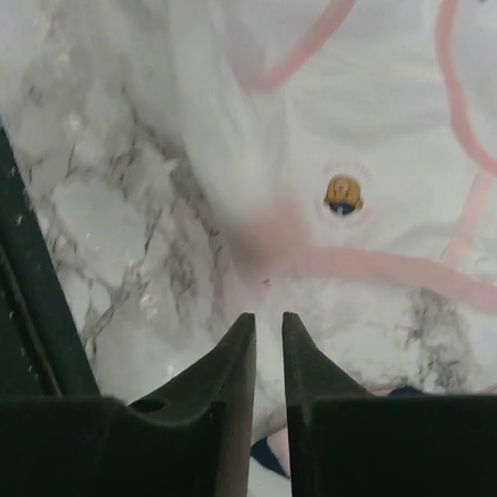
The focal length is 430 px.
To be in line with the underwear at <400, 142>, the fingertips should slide 0.070 meters to the right.
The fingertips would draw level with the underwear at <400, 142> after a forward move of 0.127 meters.
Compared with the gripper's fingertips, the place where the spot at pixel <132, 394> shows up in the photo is lower.
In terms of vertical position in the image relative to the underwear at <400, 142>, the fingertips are further down.
